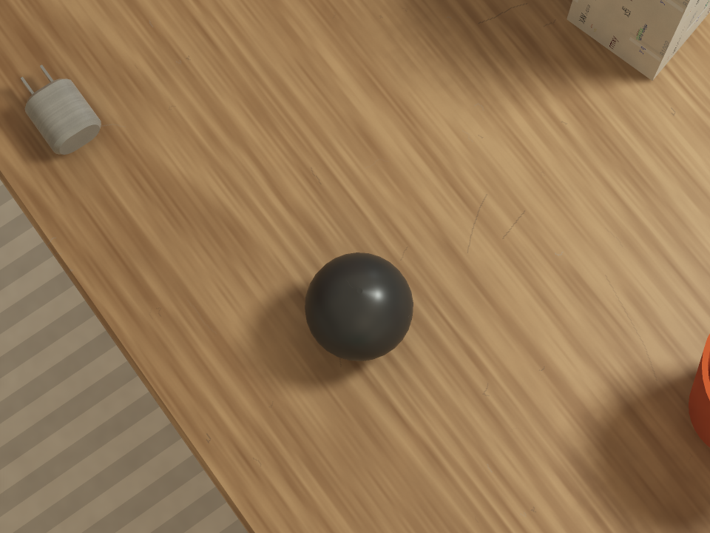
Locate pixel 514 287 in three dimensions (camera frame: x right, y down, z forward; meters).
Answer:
(0.087, 0.012, 0.800)

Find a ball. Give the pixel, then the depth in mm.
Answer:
(359, 306), 738 mm

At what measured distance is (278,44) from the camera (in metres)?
0.845

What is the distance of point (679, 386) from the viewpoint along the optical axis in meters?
0.784

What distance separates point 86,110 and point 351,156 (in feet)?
0.489

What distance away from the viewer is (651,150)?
0.826m

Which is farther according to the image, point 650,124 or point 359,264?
point 650,124

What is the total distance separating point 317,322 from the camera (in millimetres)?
749

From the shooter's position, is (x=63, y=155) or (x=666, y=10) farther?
(x=63, y=155)

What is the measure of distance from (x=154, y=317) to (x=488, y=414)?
0.612 ft

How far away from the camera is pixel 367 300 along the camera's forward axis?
0.738 meters

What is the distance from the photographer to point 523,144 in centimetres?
82.6

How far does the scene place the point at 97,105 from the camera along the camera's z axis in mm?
831

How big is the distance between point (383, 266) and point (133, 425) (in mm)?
972

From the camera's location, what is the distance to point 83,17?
33.42 inches

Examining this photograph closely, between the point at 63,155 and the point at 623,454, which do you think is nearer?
the point at 623,454

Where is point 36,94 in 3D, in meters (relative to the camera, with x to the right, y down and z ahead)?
(-0.175, -0.095, 0.808)

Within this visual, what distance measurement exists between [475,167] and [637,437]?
17.3cm
